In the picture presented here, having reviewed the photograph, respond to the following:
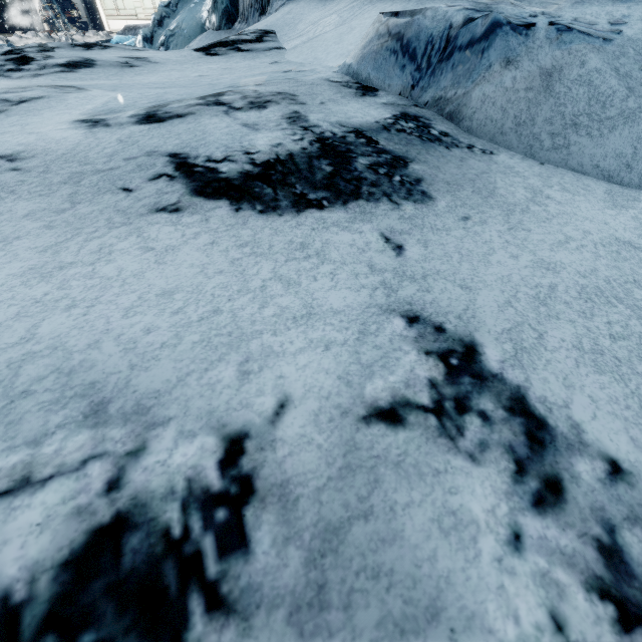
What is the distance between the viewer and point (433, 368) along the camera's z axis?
0.80 m

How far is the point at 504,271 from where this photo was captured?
3.81 ft

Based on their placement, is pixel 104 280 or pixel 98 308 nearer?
pixel 98 308

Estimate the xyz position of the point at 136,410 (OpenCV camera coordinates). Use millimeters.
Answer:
(-377, 184, 657)

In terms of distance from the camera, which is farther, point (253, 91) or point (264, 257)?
point (253, 91)

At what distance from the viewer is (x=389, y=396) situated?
0.73 metres

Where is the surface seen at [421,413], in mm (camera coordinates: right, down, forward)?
(221, 204, 704)

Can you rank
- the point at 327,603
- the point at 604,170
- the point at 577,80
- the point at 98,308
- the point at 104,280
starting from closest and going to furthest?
the point at 327,603, the point at 98,308, the point at 104,280, the point at 604,170, the point at 577,80

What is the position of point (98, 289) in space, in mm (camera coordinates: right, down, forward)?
(-650, -92, 939)

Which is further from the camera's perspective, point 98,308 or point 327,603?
point 98,308

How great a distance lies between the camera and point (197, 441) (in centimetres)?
62

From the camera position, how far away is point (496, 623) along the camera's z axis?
18.8 inches

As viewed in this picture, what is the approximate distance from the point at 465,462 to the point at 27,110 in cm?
380

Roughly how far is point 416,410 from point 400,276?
1.65 ft

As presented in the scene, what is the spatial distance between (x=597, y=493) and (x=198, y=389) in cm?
84

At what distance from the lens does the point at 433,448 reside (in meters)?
0.65

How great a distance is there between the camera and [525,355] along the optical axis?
87 cm

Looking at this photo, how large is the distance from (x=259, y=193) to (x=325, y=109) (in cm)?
135

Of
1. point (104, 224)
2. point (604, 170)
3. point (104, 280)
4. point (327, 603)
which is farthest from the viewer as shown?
point (604, 170)

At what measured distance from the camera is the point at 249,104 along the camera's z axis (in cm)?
222

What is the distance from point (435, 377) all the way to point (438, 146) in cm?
185

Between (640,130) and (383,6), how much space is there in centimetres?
502

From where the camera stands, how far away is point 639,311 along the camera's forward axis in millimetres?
1061
